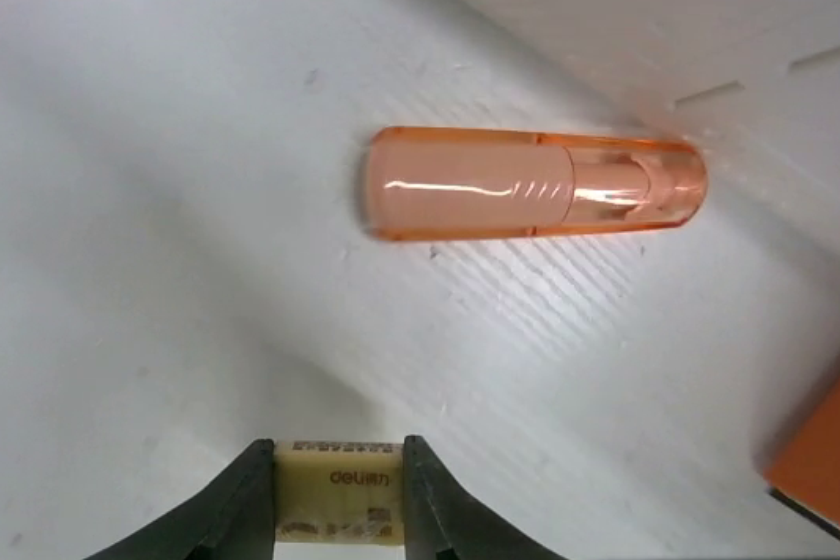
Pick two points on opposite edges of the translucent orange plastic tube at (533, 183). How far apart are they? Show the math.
Actual size: about 2.4 cm
Endpoints: (533, 132), (533, 236)
Size in the image = 236 - 132 = 104 px
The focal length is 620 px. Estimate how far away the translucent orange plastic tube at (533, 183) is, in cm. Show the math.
Depth = focal length * actual size / size in the image = 620 * 2.4 / 104 = 14.3 cm
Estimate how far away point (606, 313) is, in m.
0.164
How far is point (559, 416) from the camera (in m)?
0.170
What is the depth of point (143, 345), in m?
0.158
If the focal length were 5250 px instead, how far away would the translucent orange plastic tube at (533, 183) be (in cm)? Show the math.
Depth = focal length * actual size / size in the image = 5250 * 2.4 / 104 = 121.2 cm
